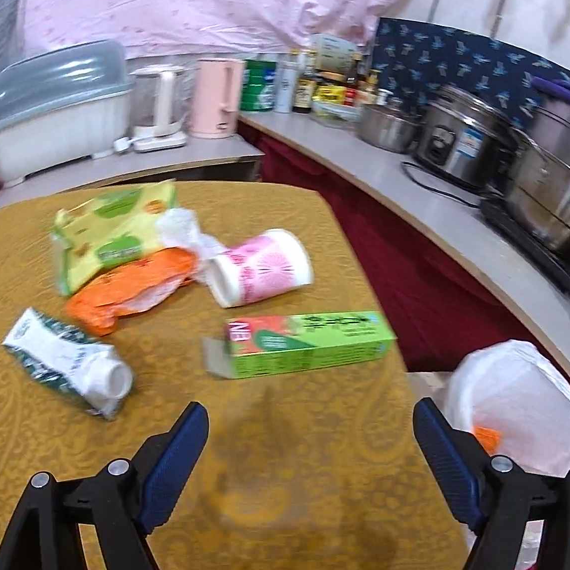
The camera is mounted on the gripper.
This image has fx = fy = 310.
To fit around the green box at (255, 346), the fingers should spread 4.8 cm.
Between the green box at (255, 346) and the pink kettle at (219, 77), the object deeper in the scene is the pink kettle.
